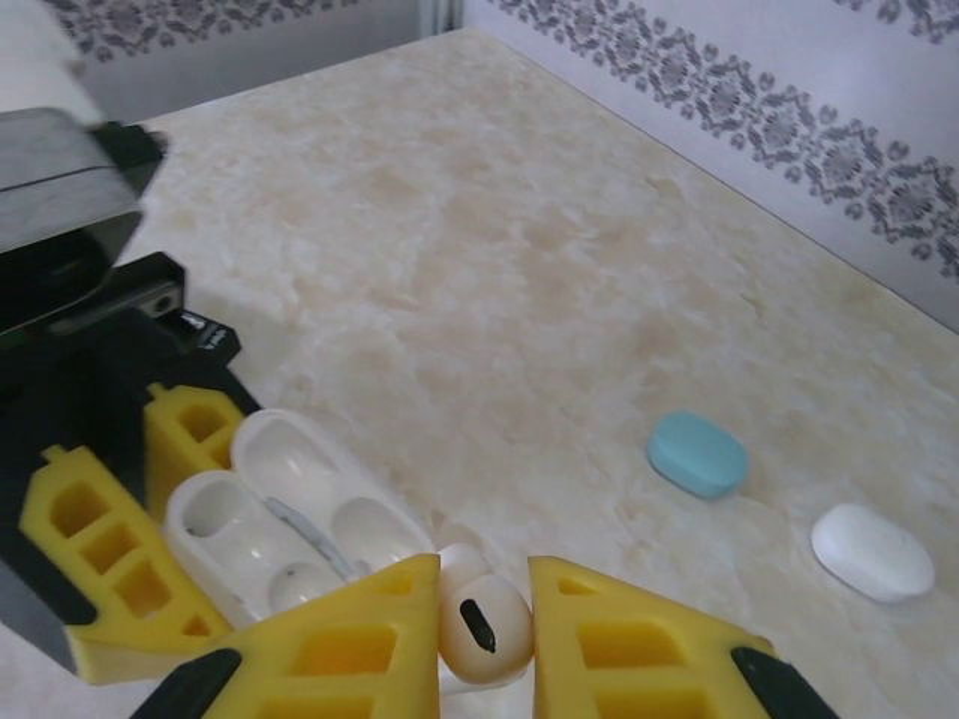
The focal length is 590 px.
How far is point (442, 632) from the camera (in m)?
0.082
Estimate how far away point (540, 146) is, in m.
0.588
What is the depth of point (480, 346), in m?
0.426
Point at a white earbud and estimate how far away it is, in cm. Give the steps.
Position in the image: (483, 623)
Endpoints: (486, 560), (486, 682)
Apparent size = 682 - 560 = 122 px
Physical size ≈ 1.7 cm
Depth = focal length * physical size / apparent size = 590 * 1.7 / 122 = 8.2 cm
